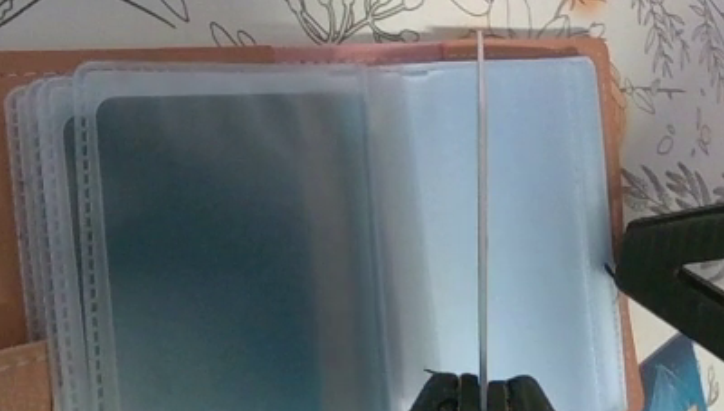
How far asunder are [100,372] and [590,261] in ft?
0.396

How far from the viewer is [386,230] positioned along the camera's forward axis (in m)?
0.159

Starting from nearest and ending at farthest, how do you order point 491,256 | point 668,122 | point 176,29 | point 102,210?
1. point 102,210
2. point 176,29
3. point 491,256
4. point 668,122

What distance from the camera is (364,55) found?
0.553 ft

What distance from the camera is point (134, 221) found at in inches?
4.97

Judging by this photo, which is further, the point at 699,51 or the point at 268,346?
the point at 699,51

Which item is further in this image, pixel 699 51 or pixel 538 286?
pixel 699 51

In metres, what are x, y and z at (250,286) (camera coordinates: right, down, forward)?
(-0.018, 0.013, 0.139)

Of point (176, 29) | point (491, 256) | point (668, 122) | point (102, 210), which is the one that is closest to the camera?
point (102, 210)

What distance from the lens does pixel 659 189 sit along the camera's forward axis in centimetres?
22.9

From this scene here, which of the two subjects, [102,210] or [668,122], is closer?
[102,210]

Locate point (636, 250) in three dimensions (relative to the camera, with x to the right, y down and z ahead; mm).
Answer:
(69, 11, 191)

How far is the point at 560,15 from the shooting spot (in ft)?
0.668

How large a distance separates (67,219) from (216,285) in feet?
0.085

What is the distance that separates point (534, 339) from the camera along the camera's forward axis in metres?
0.184

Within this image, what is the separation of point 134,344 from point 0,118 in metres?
0.039

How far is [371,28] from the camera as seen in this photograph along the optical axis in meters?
0.170

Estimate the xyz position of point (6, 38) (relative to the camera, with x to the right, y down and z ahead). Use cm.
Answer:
(-5.6, -2.7, 13.1)

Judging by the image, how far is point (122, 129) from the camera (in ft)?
0.410

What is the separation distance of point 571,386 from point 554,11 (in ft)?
0.317

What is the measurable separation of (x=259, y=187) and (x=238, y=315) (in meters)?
0.022

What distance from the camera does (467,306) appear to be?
173mm

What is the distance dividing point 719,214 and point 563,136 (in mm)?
42
